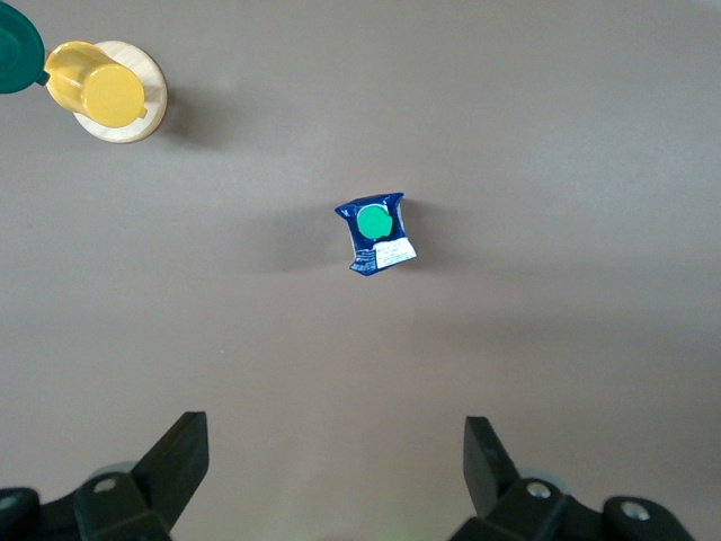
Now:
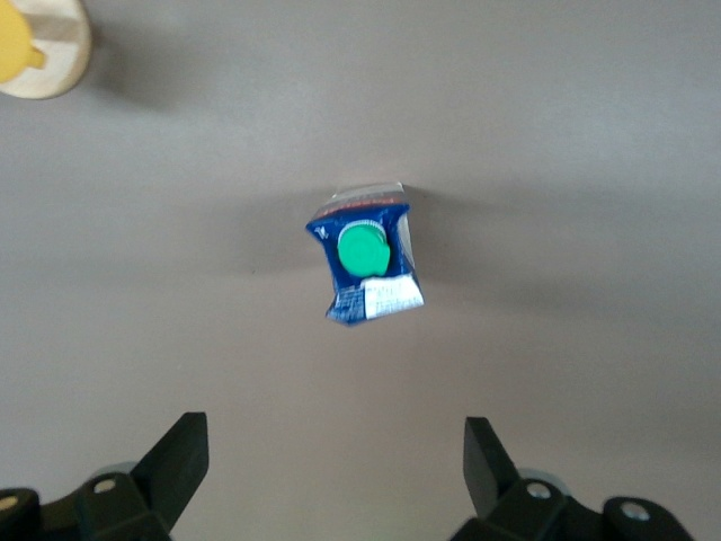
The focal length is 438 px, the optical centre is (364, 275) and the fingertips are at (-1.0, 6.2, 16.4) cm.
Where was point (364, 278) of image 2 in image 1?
[375, 242]
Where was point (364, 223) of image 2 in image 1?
[374, 205]
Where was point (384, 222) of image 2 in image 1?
[387, 204]
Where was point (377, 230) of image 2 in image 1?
[383, 208]
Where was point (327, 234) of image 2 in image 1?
[349, 214]
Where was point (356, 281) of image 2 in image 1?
[370, 244]
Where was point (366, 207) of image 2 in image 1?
[375, 196]
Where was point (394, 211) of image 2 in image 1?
[394, 196]
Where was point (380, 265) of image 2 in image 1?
[385, 230]
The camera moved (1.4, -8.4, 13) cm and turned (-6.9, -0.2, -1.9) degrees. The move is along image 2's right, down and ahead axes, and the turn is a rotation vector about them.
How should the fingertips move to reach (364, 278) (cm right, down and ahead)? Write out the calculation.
Same point in image 1: (375, 242)
Lens distortion: small
Without the rotation = (375, 242) rotated by (6.9, 0.2, 1.9) degrees = (379, 189)
Disparity in y = 189 - 278 = -89 px
Pixels from centre = 189 - 275 = -86 px
Depth = (focal length · move down - pixels from centre · move ahead) / disparity = (438 · (-8.4) - (-86) · 13) / (-89) = (-3679.2 - (-1118)) / (-89) = -2561.2 / (-89) = 28.8 cm
Right of the camera = (x - centre x) · depth / focal length = (364 - 364) · 28.8 / 438 = 0.0 cm
Down from the camera = (y - centre y) · depth / focal length = (278 - 275) · 28.8 / 438 = 0.2 cm
Offset = (right, down, depth) - fingertips = (0.0, 0.2, 28.8) - (-1.0, 6.2, 16.4) = (1.0, -6.0, 12.4) cm
Between the fingers? no
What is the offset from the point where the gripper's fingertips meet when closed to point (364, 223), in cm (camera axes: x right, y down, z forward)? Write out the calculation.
Same point in image 1: (374, 205)
Lens distortion: small
Without the rotation = (374, 205) rotated by (6.9, 0.2, 1.9) degrees = (379, 150)
Disparity in y = 150 - 223 = -73 px
Pixels from centre = 150 - 275 = -125 px
Depth = (focal length · move down - pixels from centre · move ahead) / disparity = (438 · (-8.4) - (-125) · 13) / (-73) = (-3679.2 - (-1625)) / (-73) = -2054.2 / (-73) = 28.1 cm
Right of the camera = (x - centre x) · depth / focal length = (364 - 364) · 28.1 / 438 = 0.0 cm
Down from the camera = (y - centre y) · depth / focal length = (223 - 275) · 28.1 / 438 = -3.3 cm
Offset = (right, down, depth) - fingertips = (0.0, -3.3, 28.1) - (-1.0, 6.2, 16.4) = (1.0, -9.5, 11.7) cm
Between the fingers? no
